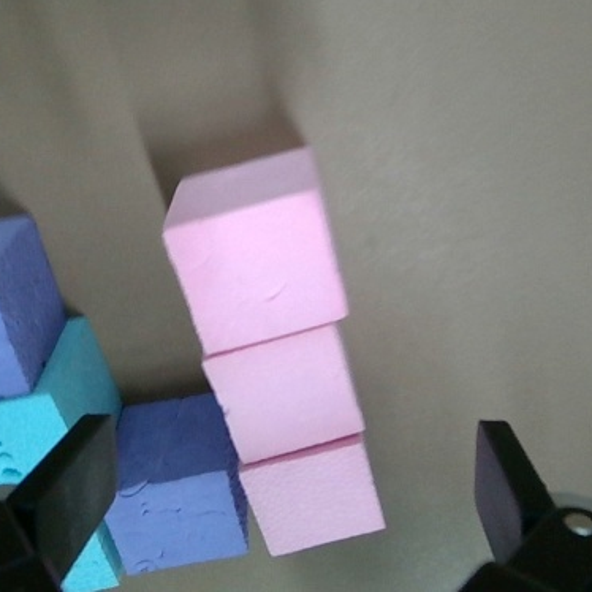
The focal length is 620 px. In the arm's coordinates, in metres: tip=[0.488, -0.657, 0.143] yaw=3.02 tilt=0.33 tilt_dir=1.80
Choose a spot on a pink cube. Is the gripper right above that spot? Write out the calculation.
Pink cube: at (284, 390)
Going straight down, the gripper lands at: (283, 290)
Gap right in the picture ≈ -0.002 m
Gap up in the picture ≈ -0.047 m
Picture right, in the arm's axes = (cos(yaw), sin(yaw)) = (cos(3.02), sin(3.02)) = (-0.993, 0.121)
Picture up, in the arm's axes = (-sin(yaw), cos(yaw)) = (-0.121, -0.993)
Move = gap right × picture right + gap up × picture up = -0.002 × (-0.993, 0.121) + (-0.047) × (-0.121, -0.993) = (0.008, 0.046) m
New position = tip + move = (0.488, -0.657) + (0.008, 0.046) = (0.496, -0.611) m
Distance to move = √(0.008² + 0.046²) = 0.047 m
Lined up (within 0.02 m)? 0.047 ≥ 0.02, so no
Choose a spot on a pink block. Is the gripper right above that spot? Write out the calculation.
Pink block: at (244, 231)
Going straight down, the gripper lands at: (283, 290)
Gap right in the picture ≈ -0.013 m
Gap up in the picture ≈ 0.026 m
Picture right, in the arm's axes = (cos(yaw), sin(yaw)) = (cos(3.02), sin(3.02)) = (-0.993, 0.121)
Picture up, in the arm's axes = (-sin(yaw), cos(yaw)) = (-0.121, -0.993)
Move = gap right × picture right + gap up × picture up = -0.013 × (-0.993, 0.121) + 0.026 × (-0.121, -0.993) = (0.010, -0.027) m
New position = tip + move = (0.488, -0.657) + (0.010, -0.027) = (0.498, -0.684) m
Distance to move = √(0.010² + (-0.027)²) = 0.029 m
Lined up (within 0.02 m)? 0.029 ≥ 0.02, so no
